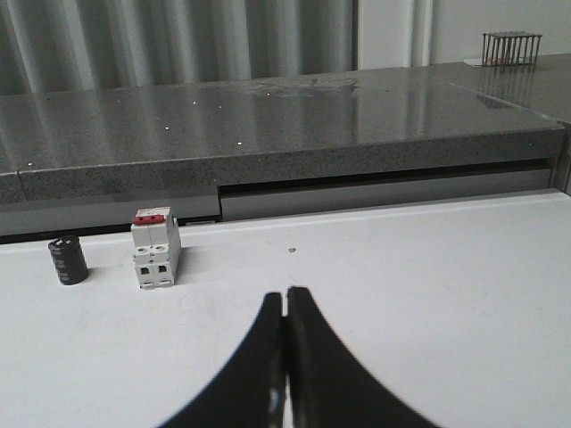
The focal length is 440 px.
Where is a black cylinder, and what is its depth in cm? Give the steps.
Location: (66, 251)
Opposite edges: (61, 237), (77, 283)
Span in the image = sqrt((77 - 61)**2 + (283 - 237)**2) = 49 px
Actual span ~ 5.2 cm
Distance from the camera = focal length * actual span / span in the image = 440 * 5.2 / 49 = 46.7 cm
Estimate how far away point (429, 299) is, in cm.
42.0
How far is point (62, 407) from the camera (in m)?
0.33
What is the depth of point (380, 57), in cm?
110.4
